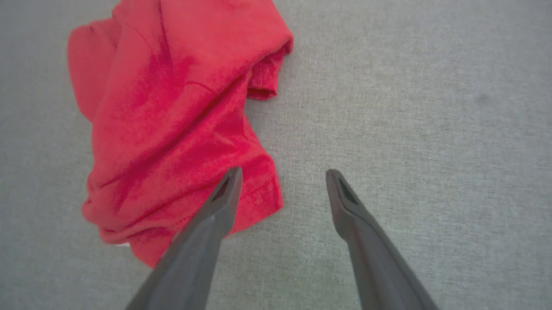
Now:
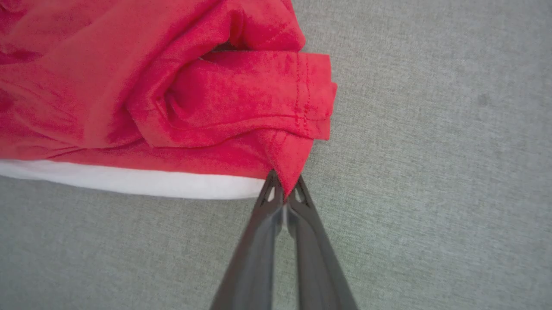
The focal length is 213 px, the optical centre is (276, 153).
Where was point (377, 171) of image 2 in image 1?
[319, 166]
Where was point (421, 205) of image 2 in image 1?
[362, 190]
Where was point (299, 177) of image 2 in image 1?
moved
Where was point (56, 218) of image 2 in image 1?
[46, 249]
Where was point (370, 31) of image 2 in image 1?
[301, 58]
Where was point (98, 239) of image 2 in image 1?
[81, 264]
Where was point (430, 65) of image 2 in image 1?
[353, 75]
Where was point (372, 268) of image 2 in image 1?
[327, 255]
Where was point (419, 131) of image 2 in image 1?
[350, 128]
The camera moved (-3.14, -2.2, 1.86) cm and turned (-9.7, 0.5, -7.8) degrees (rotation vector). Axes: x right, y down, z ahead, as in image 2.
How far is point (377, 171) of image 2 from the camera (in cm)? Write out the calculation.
Match in image 1: (319, 166)
Lens distortion: small
With the camera's turn undone = (319, 166) rotated by (9.7, -0.5, 7.8) degrees = (317, 136)
Parallax in x = 317 - 377 = -60 px
Pixels from centre = 317 - 276 = 41 px
Depth = (focal length * move right - pixels from centre * move ahead) / parallax = (213 * (-3.14) - 41 * 1.86) / (-60) = (-668.82 - 76.26) / (-60) = -745.08 / (-60) = 12.4 cm
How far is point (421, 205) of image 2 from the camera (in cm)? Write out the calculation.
Match in image 1: (362, 190)
Lens distortion: small
With the camera's turn undone = (362, 190) rotated by (9.7, -0.5, 7.8) degrees = (355, 165)
Parallax in x = 355 - 421 = -66 px
Pixels from centre = 355 - 276 = 79 px
Depth = (focal length * move right - pixels from centre * move ahead) / parallax = (213 * (-3.14) - 79 * 1.86) / (-66) = (-668.82 - 146.94) / (-66) = -815.76 / (-66) = 12.4 cm
